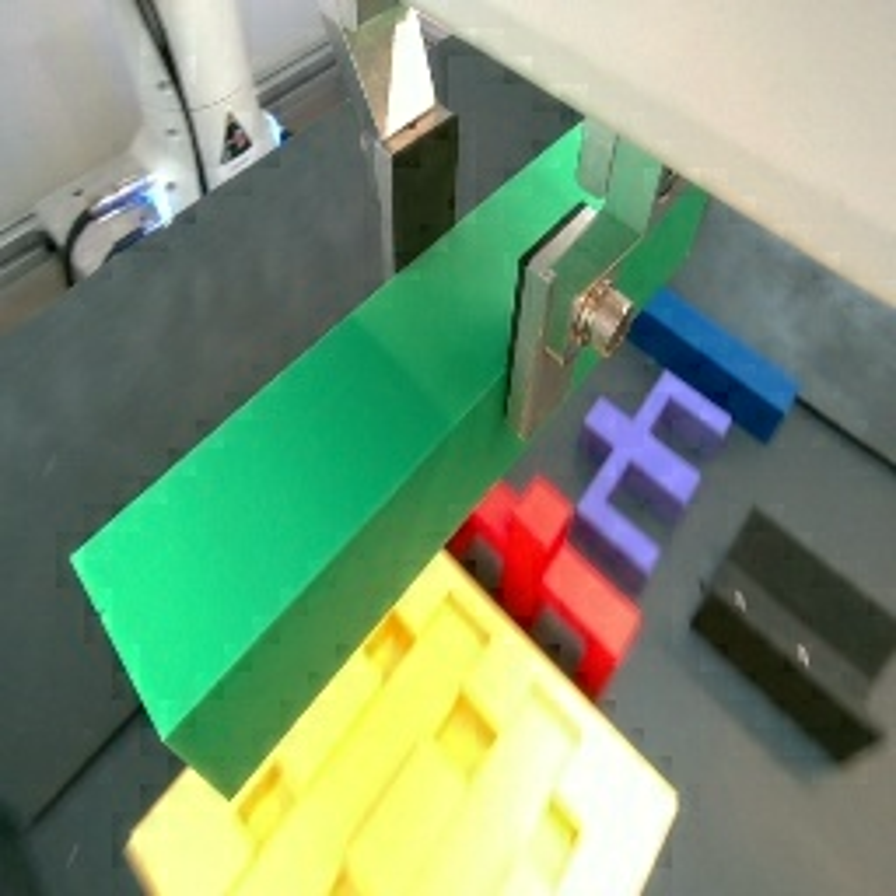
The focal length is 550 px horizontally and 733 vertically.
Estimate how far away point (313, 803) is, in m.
0.331
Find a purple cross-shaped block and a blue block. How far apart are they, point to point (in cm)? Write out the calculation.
Purple cross-shaped block: at (635, 463), depth ≈ 46.7 cm
Blue block: at (757, 393), depth ≈ 49.6 cm
Difference across the image ≈ 13.2 cm
Depth difference = 49.6 − 46.7 = 2.9 cm
Straight-line distance = √(difference across the image² + depth difference²) = √(13.2² + 2.9²) = 13.5 cm
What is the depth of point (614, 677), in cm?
41.1
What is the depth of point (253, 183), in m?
0.432
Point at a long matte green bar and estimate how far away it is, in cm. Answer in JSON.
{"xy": [239, 582], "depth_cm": 11.6}
